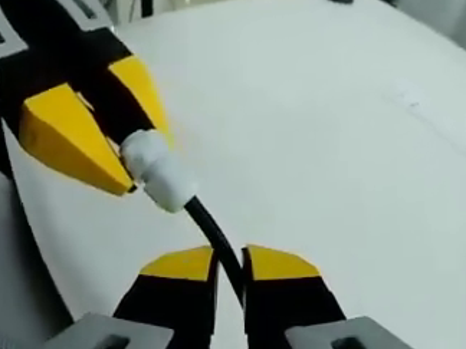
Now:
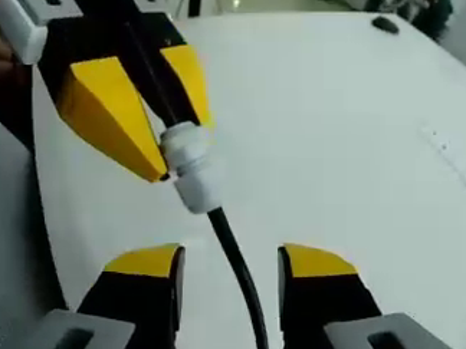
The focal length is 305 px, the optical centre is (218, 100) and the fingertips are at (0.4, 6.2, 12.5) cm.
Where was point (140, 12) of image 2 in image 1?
[83, 31]
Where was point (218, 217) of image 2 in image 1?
[194, 206]
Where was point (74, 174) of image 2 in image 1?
[55, 196]
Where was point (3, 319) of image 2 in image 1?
[8, 343]
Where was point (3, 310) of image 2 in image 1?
[7, 335]
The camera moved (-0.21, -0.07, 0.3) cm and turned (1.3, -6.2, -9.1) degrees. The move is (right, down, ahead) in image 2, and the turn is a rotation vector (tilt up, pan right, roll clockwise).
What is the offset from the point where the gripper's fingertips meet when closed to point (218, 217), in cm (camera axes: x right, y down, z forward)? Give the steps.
Same point in image 1: (194, 206)
Lens distortion: small
With the camera's turn undone = (194, 206) rotated by (-1.3, 6.2, 9.1) degrees = (210, 211)
Shift in x = 210 - 218 = -8 px, too small to triangulate
Depth ≈ 10.8 cm
Right of the camera ≈ 0.0 cm
Down from the camera ≈ 4.4 cm
Offset = (right, down, depth) - fingertips = (0.0, 4.4, 10.8) - (0.4, 6.2, 12.5) = (-0.4, -1.8, -1.7) cm
If I closed now, would that point be between the fingertips? maybe
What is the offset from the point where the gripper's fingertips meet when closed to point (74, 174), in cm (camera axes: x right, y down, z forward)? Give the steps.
Same point in image 1: (55, 196)
Lens distortion: too large to triangulate
Depth ≈ 30.4 cm
Right of the camera ≈ -16.0 cm
Down from the camera ≈ 8.3 cm
Offset = (right, down, depth) - fingertips = (-16.0, 8.3, 30.4) - (0.4, 6.2, 12.5) = (-16.4, 2.1, 17.9) cm
If I closed now, would that point be between the fingertips? no
